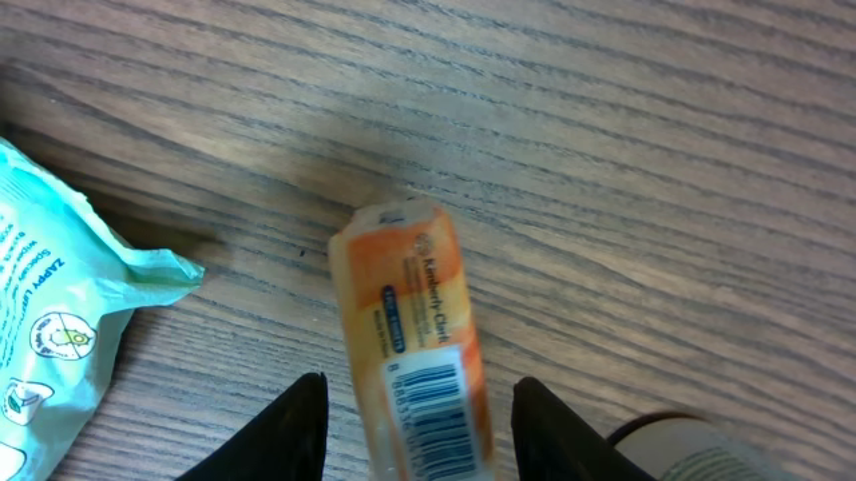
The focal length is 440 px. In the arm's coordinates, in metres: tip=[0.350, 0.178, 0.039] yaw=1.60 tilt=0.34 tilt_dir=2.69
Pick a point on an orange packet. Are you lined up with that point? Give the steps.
Orange packet: at (415, 353)
Going straight down, the gripper lands at: (422, 398)
Gap right in the image ≈ -0.003 m
Gap up in the image ≈ 0.014 m
Image right, in the arm's axes = (cos(yaw), sin(yaw)) = (cos(1.60), sin(1.60)) = (-0.029, 1.000)
Image up, in the arm's axes = (-sin(yaw), cos(yaw)) = (-1.000, -0.029)
Move = gap right · image right + gap up · image up = -0.003 · (-0.029, 1.000) + 0.014 · (-1.000, -0.029) = (-0.014, -0.003) m
Goal = tip + move = (0.350, 0.178) + (-0.014, -0.003) = (0.336, 0.175) m
Length of the move = √((-0.014)² + (-0.003)²) = 0.014 m
Lined up (within 0.02 m)? 0.014 < 0.02, so yes
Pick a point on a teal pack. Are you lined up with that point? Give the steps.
Teal pack: at (78, 279)
Going straight down, the gripper lands at: (422, 398)
Gap right in the image ≈ -0.073 m
Gap up in the image ≈ 0.025 m
Image right, in the arm's axes = (cos(yaw), sin(yaw)) = (cos(1.60), sin(1.60)) = (-0.029, 1.000)
Image up, in the arm's axes = (-sin(yaw), cos(yaw)) = (-1.000, -0.029)
Move = gap right · image right + gap up · image up = -0.073 · (-0.029, 1.000) + 0.025 · (-1.000, -0.029) = (-0.023, -0.074) m
Goal = tip + move = (0.350, 0.178) + (-0.023, -0.074) = (0.327, 0.104) m
Length of the move = √((-0.023)² + (-0.074)²) = 0.077 m
Lined up (within 0.02 m)? 0.077 ≥ 0.02, so no
